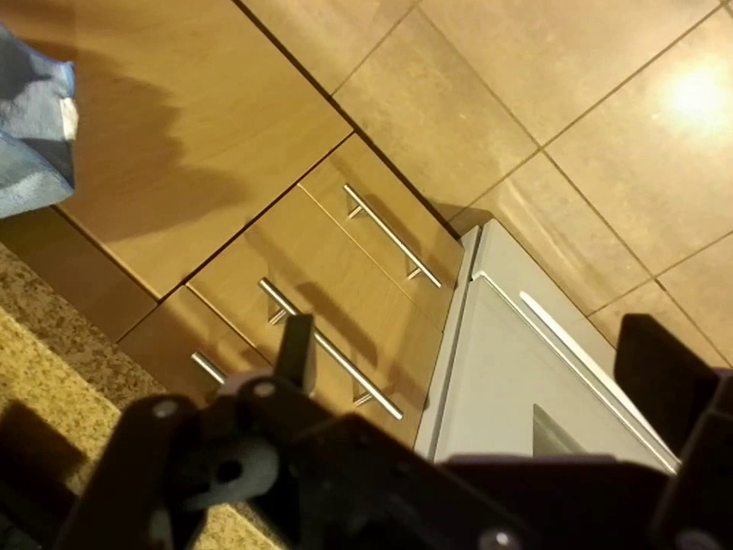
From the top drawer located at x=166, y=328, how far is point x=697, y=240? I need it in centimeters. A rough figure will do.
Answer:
About 99 cm, straight-line.
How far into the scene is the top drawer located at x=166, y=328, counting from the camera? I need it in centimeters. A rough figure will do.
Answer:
Around 49 cm.
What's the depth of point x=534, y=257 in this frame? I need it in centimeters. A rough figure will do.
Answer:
About 118 cm from the camera.
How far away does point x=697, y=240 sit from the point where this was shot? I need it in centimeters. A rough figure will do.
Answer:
About 106 cm.
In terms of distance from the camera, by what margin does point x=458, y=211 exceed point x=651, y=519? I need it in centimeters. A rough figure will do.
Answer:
Point x=458, y=211 is farther by 110 cm.
